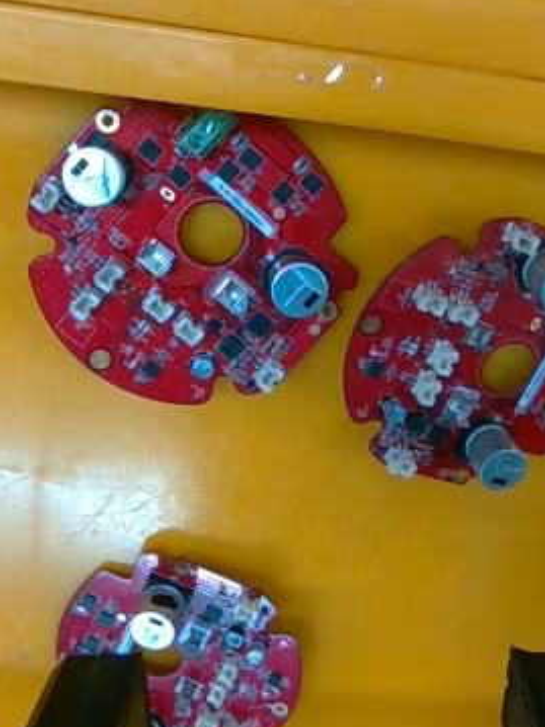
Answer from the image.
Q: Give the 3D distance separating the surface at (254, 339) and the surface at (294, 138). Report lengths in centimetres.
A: about 6.1 cm
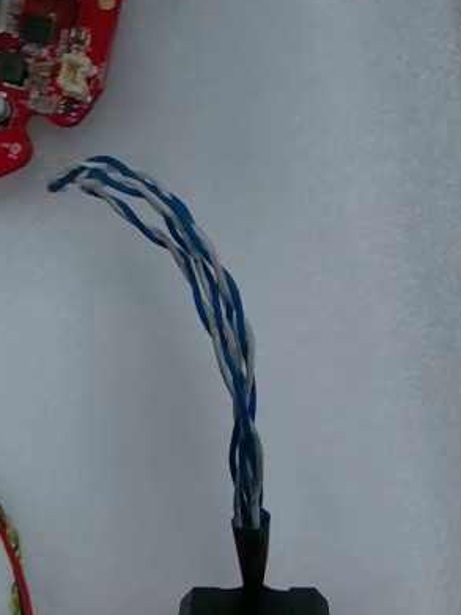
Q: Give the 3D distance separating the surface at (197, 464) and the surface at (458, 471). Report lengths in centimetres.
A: about 7.6 cm
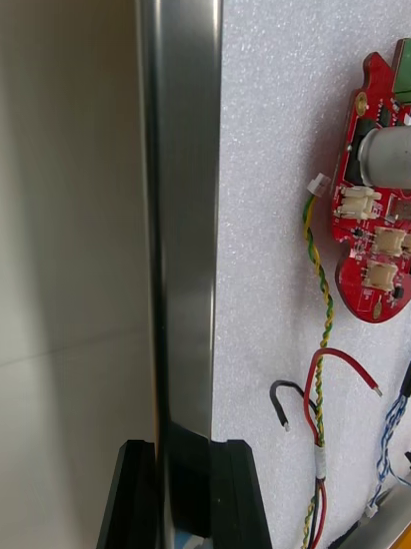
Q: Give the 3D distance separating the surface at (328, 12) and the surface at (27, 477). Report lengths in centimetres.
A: about 18.3 cm
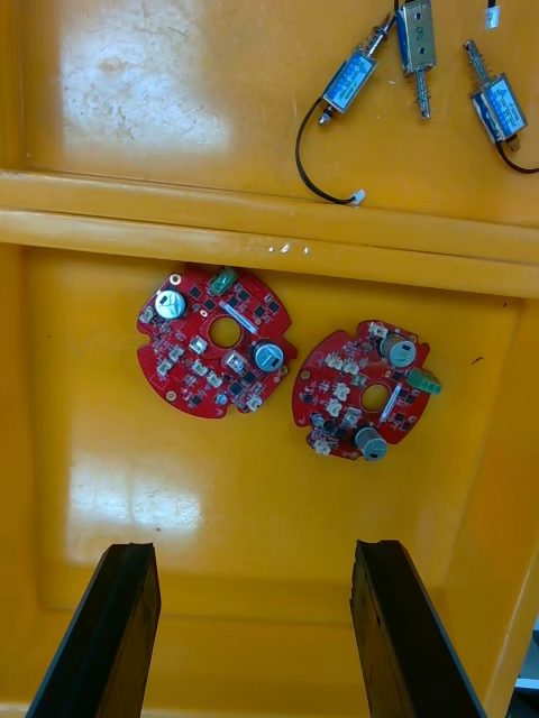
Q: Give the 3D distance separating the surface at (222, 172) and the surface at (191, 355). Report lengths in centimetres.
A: about 10.5 cm
